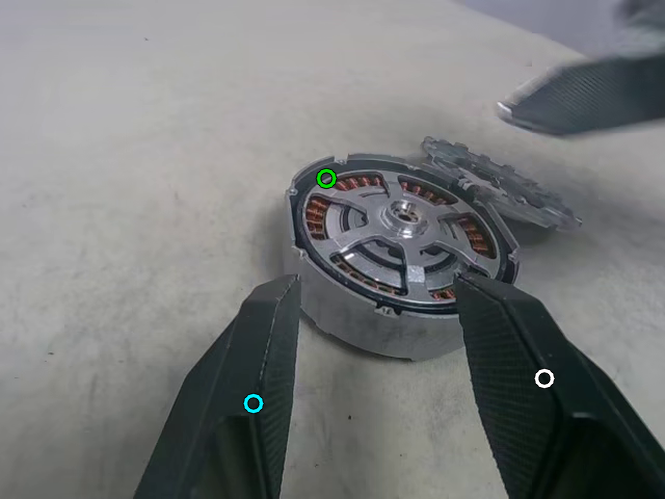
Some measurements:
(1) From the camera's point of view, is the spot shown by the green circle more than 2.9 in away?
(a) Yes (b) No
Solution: a
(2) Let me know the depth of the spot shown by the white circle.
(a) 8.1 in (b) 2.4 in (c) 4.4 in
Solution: b
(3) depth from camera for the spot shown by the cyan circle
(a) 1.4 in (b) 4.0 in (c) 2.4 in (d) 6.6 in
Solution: c
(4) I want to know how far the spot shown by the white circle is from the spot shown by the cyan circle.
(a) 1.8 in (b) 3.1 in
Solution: a
